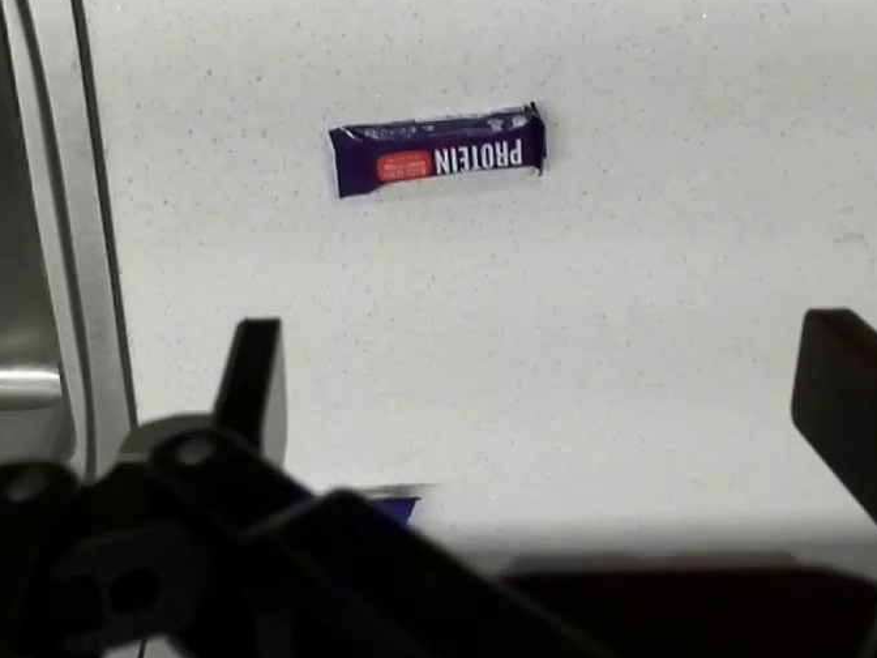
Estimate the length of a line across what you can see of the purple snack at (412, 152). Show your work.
Physical span ≈ 13.8 cm
Endpoints: (335, 163), (545, 134)
Span in pixels = √((545 − 335)² + (163 − 134)²) = 212 px
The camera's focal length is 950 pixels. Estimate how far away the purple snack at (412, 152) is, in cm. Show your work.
Depth = focal length × physical span / span in pixels = 950 × 13.8 / 212 = 61.8 cm
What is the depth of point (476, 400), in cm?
72.7
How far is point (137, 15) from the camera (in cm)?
58.9
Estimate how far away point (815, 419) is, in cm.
15.6
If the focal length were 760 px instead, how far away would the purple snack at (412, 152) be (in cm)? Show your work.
Depth = focal length × physical span / span in pixels = 760 × 13.8 / 212 = 49.5 cm
